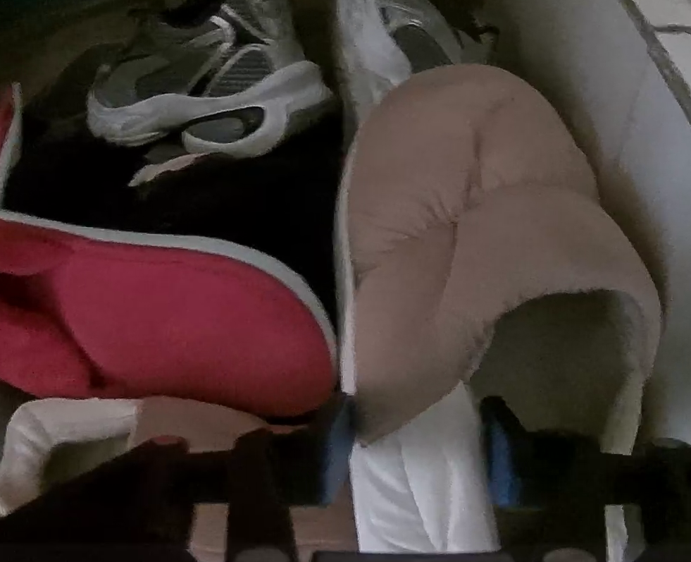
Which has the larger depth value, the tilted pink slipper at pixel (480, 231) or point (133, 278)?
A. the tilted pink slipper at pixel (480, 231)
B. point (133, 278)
B
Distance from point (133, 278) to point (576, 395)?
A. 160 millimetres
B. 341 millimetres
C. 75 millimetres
A
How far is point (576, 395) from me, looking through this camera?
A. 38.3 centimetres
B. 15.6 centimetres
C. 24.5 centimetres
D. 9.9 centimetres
B
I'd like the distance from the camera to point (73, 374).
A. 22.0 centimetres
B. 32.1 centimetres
A
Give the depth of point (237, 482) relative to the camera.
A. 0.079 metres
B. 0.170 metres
A
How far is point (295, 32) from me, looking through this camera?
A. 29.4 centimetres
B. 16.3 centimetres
A
